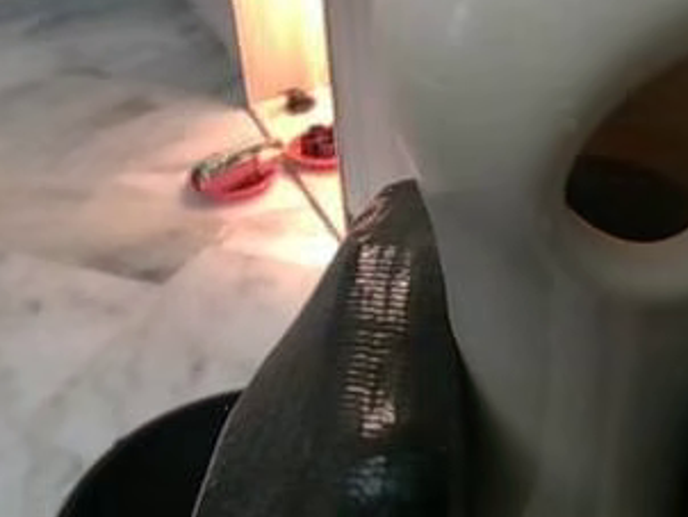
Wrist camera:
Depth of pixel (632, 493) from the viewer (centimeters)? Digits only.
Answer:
7.5
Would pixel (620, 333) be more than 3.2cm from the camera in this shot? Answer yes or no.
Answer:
Yes.
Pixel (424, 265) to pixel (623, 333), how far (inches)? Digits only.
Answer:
0.6
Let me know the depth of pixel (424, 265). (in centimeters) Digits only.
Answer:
7.0
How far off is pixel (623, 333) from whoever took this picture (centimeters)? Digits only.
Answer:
5.9
